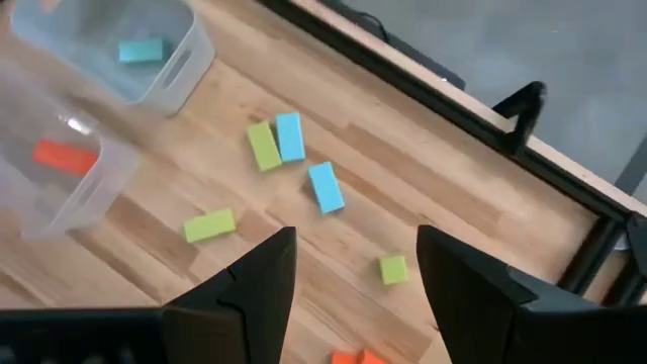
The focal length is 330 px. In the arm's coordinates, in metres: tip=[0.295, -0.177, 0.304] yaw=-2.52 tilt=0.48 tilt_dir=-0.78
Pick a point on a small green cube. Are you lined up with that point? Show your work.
Small green cube: at (393, 267)
Where the gripper would land: (360, 225)
Offset right in the picture: about 0.039 m
Offset up in the picture: about -0.049 m
Picture right, in the arm's axes = (cos(yaw), sin(yaw)) = (cos(-2.52), sin(-2.52)) = (-0.813, -0.582)
Picture up, in the arm's axes = (-sin(yaw), cos(yaw)) = (0.582, -0.813)
Move = offset right * picture right + offset up * picture up = 0.039 * (-0.813, -0.582) + (-0.049) * (0.582, -0.813) = (-0.060, 0.017) m
New position = tip + move = (0.295, -0.177) + (-0.060, 0.017) = (0.235, -0.160) m
Distance to move = sqrt((-0.060)^2 + 0.017^2) = 0.062 m
Lined up (within 0.02 m)? 0.062 >= 0.02, so no
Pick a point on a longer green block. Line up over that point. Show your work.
Longer green block: at (209, 224)
Where the gripper would land: (360, 225)
Offset right in the picture: about -0.191 m
Offset up in the picture: about -0.001 m
Picture right, in the arm's axes = (cos(yaw), sin(yaw)) = (cos(-2.52), sin(-2.52)) = (-0.813, -0.582)
Picture up, in the arm's axes = (-sin(yaw), cos(yaw)) = (0.582, -0.813)
Move = offset right * picture right + offset up * picture up = -0.191 * (-0.813, -0.582) + (-0.001) * (0.582, -0.813) = (0.155, 0.112) m
New position = tip + move = (0.295, -0.177) + (0.155, 0.112) = (0.450, -0.065) m
Distance to move = sqrt(0.155^2 + 0.112^2) = 0.191 m
Already lined up (within 0.02 m)? 0.191 >= 0.02, so no
